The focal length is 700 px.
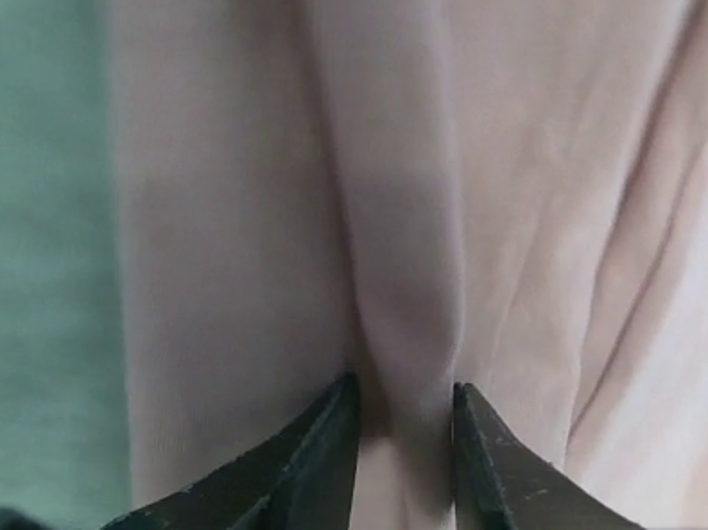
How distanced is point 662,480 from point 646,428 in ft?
0.12

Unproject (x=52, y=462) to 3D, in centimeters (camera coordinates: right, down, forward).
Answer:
(-5.3, 3.5, 12.8)

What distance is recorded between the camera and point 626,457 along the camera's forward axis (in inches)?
8.34

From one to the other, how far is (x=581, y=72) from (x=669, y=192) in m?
0.04

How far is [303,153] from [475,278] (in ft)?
0.16

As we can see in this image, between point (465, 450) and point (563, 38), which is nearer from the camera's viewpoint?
point (465, 450)

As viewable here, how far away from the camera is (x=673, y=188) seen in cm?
17.2

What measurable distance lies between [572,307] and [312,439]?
0.09 metres

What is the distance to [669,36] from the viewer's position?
155 millimetres

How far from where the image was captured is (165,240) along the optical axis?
0.12m

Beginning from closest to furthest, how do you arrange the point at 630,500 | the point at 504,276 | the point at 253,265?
the point at 253,265 → the point at 504,276 → the point at 630,500

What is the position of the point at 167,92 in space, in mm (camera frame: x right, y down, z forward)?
(-28, -26, 112)

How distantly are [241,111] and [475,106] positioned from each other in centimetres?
4.7

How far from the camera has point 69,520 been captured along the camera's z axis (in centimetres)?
13.5

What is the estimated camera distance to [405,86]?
125mm

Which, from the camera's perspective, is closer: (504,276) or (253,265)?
(253,265)

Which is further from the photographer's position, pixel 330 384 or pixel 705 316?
pixel 705 316

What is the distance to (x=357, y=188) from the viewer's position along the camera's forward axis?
13.1 centimetres

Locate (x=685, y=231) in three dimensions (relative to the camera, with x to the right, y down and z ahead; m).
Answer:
(0.088, -0.009, 0.179)

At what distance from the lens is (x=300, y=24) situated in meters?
0.12

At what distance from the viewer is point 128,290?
122 mm

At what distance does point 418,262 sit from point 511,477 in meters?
0.06

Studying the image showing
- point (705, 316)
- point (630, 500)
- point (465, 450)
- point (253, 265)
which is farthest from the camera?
point (630, 500)
